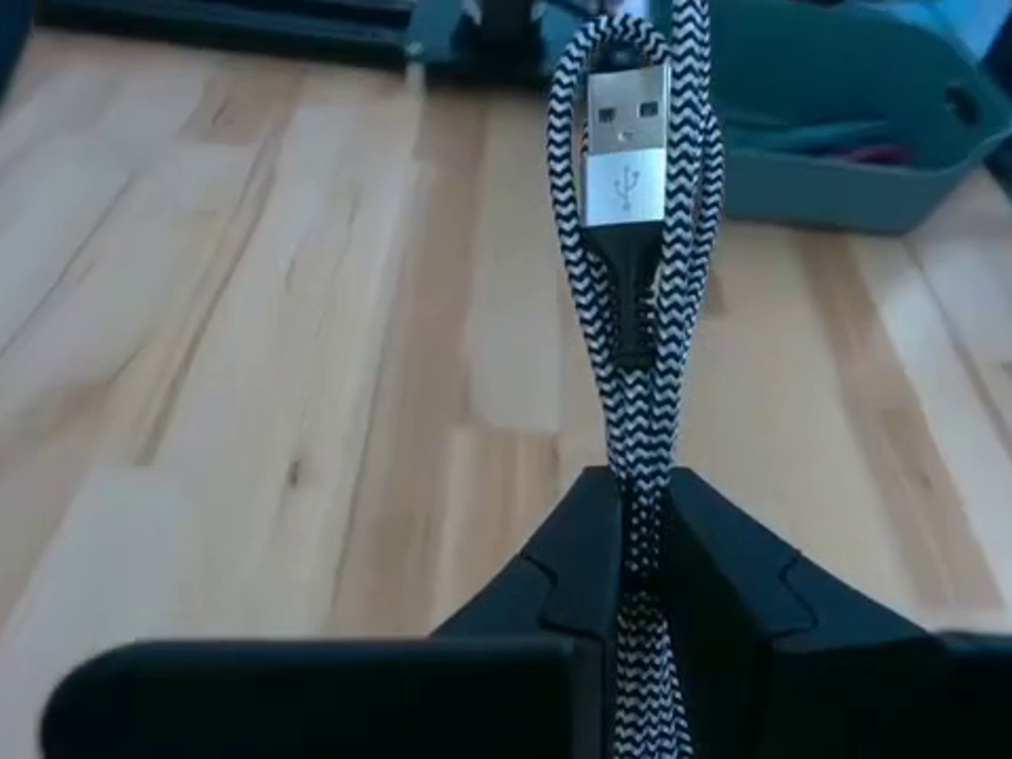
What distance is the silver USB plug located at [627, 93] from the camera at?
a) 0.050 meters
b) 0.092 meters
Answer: b
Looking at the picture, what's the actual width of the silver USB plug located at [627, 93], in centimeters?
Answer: 1.1 centimeters
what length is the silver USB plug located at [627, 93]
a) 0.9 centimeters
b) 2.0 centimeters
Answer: b
